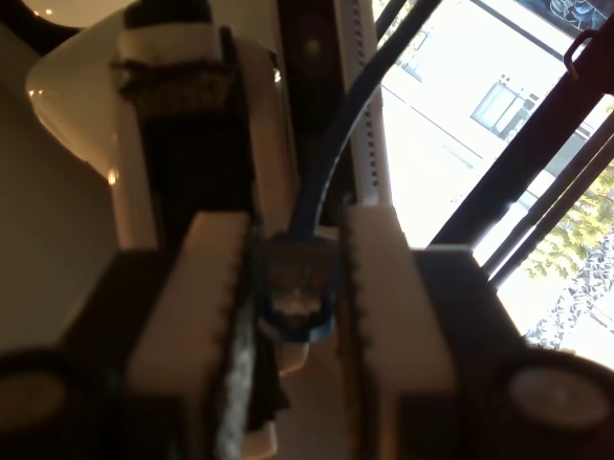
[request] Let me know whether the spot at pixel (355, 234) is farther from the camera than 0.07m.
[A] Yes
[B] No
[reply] A
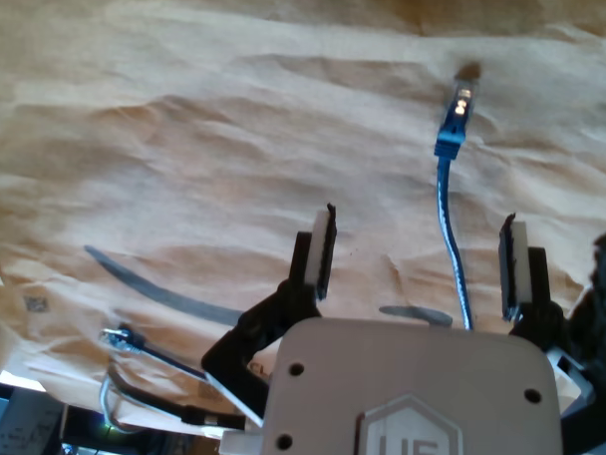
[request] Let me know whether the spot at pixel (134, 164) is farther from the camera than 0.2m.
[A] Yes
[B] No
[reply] A
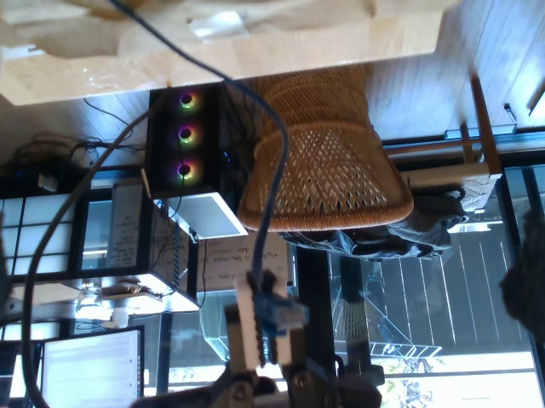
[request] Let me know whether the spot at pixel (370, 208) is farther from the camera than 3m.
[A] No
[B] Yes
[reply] A
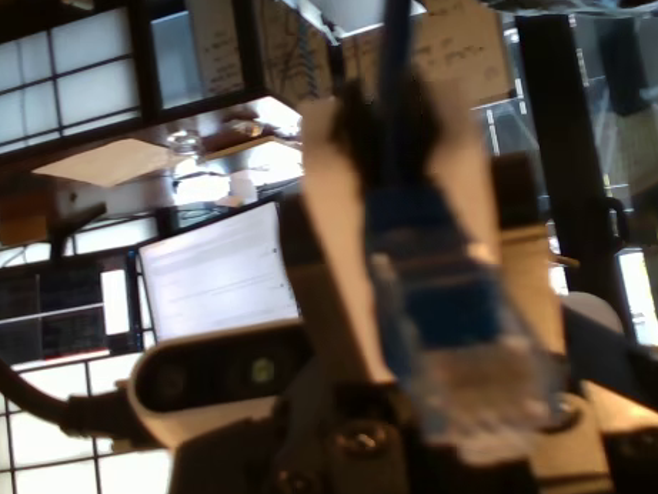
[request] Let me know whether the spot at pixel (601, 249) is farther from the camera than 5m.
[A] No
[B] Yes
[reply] A
